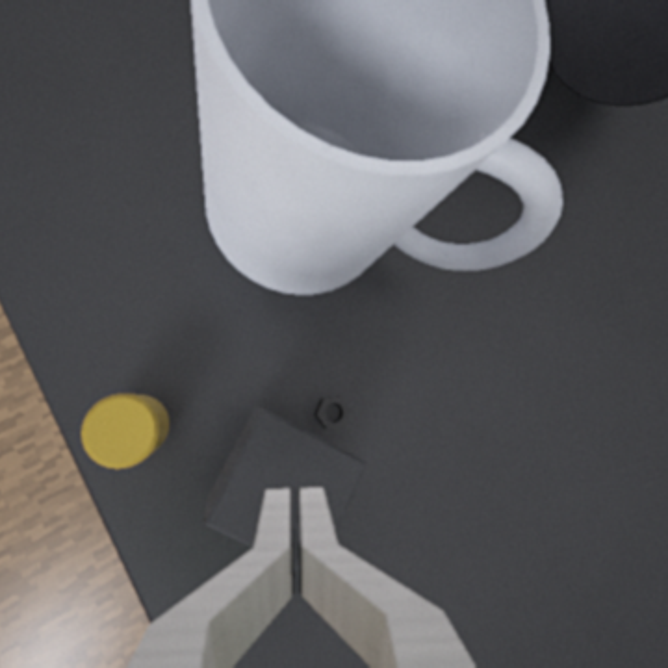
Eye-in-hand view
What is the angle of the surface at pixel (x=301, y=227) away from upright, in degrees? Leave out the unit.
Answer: 0
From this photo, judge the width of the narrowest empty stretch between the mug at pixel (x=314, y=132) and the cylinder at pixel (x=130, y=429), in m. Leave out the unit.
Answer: 0.065
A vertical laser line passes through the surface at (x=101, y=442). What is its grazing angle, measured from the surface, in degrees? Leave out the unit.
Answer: 90
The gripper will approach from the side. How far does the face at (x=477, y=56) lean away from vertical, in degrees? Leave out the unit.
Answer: 0
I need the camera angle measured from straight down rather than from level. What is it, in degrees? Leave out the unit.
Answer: 17
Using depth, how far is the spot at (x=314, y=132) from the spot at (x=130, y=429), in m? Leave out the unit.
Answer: 0.153
